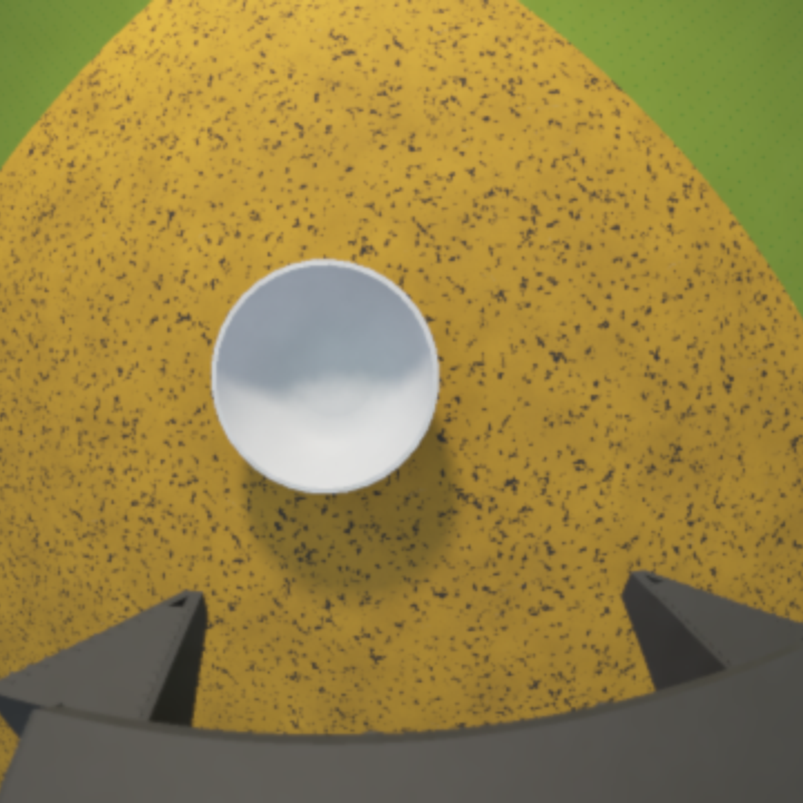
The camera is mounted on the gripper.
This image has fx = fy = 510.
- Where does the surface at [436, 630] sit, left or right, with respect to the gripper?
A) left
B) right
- B
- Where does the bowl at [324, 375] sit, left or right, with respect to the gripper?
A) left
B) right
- A
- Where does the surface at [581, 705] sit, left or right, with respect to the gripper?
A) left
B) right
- B
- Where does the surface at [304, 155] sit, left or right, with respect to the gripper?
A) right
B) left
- B
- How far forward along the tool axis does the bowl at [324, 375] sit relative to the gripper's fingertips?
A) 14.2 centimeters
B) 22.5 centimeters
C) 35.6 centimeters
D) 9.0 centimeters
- B
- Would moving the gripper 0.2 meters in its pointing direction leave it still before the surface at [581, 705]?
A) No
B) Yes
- A
